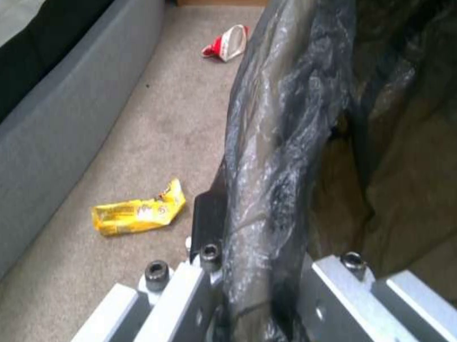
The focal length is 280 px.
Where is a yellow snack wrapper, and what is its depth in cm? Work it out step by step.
Location: (132, 216)
Edge pixels: (95, 228), (184, 197)
Span in pixels = √((184 − 95)² + (228 − 197)²) = 94 px
Actual span ≈ 18.5 cm
Depth = focal length × actual span ÷ span in pixels = 280 × 18.5 ÷ 94 = 55.1 cm
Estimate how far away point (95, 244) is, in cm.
57.1
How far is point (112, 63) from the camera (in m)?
0.723
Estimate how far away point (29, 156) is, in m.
0.525
